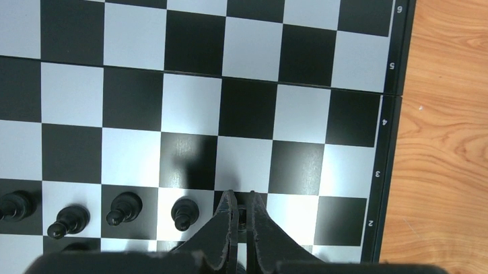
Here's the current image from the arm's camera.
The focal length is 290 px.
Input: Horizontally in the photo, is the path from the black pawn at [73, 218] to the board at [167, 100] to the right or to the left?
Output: right
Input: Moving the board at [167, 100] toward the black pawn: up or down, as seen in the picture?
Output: down
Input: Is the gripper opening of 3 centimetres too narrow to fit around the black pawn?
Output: no
